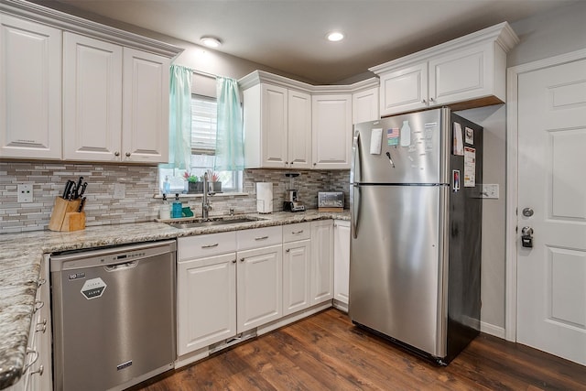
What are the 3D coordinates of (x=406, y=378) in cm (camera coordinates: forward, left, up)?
(196, -73, -118)

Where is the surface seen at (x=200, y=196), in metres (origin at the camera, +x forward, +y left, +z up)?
(2.80, 0.84, -0.01)

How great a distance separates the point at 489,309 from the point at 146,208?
9.64 ft

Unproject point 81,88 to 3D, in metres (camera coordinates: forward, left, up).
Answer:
(1.95, 1.35, 0.68)

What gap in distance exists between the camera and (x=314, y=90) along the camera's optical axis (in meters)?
3.29

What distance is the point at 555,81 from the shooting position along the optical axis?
2.19m

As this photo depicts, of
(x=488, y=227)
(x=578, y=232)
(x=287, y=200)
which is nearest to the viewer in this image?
(x=578, y=232)

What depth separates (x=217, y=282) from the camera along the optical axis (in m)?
2.20

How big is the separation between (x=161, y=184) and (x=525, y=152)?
290cm

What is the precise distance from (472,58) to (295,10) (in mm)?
1343

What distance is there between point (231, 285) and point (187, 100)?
1614 millimetres

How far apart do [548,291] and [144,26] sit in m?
3.73

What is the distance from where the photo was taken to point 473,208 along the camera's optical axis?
2.39m

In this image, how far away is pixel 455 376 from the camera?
1972 mm

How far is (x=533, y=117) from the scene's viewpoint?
228 cm

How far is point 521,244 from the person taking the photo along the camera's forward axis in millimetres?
2365

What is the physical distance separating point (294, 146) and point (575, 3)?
7.71ft

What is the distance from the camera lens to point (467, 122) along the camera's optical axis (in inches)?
89.5

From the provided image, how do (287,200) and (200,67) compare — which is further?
(287,200)

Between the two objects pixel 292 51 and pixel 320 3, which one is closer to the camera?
pixel 320 3

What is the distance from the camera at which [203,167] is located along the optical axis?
9.47 feet

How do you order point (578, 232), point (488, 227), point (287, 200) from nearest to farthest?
point (578, 232) < point (488, 227) < point (287, 200)

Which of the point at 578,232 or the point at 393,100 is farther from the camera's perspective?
the point at 393,100
